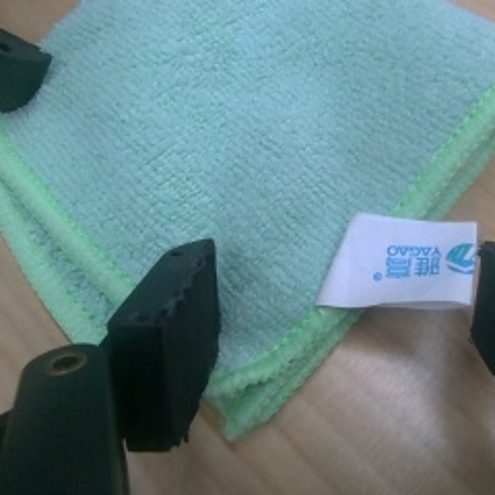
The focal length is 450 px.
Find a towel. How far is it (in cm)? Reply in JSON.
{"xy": [232, 122], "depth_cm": 12.1}
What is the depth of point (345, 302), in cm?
9.2
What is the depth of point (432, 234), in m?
0.09
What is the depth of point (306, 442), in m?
0.10
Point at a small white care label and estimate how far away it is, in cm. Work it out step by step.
Location: (405, 262)
Edge pixels: (335, 259), (476, 262)
Span in pixels = √((476 − 335)² + (262 − 259)²) = 141 px
Real span ≈ 2.8 cm
Depth = focal length × real span / span in pixels = 450 × 2.8 / 141 = 8.9 cm
